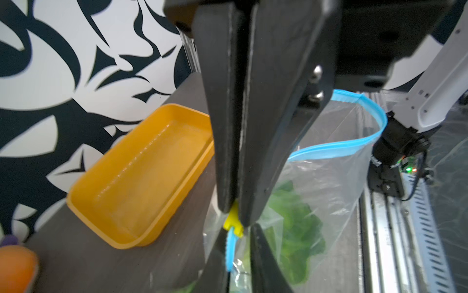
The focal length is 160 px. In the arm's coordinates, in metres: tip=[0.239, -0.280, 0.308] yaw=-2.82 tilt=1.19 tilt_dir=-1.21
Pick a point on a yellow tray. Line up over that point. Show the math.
Yellow tray: at (125, 198)
Where the gripper would land: (238, 233)
Error right in the image ≈ -0.317 m
Error up in the image ≈ 0.147 m
Image right, in the arm's axes = (cos(yaw), sin(yaw)) = (cos(-2.82), sin(-2.82)) = (-0.949, -0.316)
Image up, in the arm's axes = (-sin(yaw), cos(yaw)) = (0.316, -0.949)
Move = error right · image right + error up · image up = -0.317 · (-0.949, -0.316) + 0.147 · (0.316, -0.949) = (0.347, -0.039) m
New position = tip + move = (0.239, -0.280) + (0.347, -0.039) = (0.586, -0.319) m
Distance to move = √(0.347² + (-0.039)²) = 0.349 m
Lined up before moving (within 0.02 m)? 0.349 ≥ 0.02, so no
